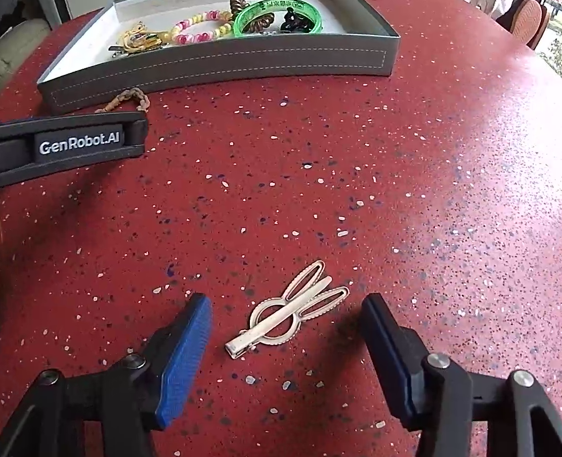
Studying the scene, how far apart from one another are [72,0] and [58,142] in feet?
3.585

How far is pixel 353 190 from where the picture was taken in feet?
0.522

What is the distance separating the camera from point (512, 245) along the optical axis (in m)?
0.141

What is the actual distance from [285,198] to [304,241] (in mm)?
26

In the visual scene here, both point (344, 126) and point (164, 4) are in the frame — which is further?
point (164, 4)

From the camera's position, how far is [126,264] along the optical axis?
13.8 centimetres

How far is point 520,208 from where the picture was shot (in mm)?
153

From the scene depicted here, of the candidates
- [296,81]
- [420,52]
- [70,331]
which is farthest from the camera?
[420,52]

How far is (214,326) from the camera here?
124 millimetres

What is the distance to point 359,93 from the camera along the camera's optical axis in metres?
0.204

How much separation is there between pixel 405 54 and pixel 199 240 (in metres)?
0.248

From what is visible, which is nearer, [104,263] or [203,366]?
[203,366]

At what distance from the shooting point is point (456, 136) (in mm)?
184

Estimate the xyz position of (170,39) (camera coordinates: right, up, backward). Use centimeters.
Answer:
(-10.4, 17.5, -23.9)

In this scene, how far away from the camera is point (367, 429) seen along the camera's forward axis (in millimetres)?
101

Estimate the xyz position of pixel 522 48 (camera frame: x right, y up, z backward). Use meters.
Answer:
(0.360, 0.267, -0.298)

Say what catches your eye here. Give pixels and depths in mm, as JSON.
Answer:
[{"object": "small silver rabbit hair clip", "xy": [289, 312], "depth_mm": 123}]

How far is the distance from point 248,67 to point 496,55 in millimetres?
308
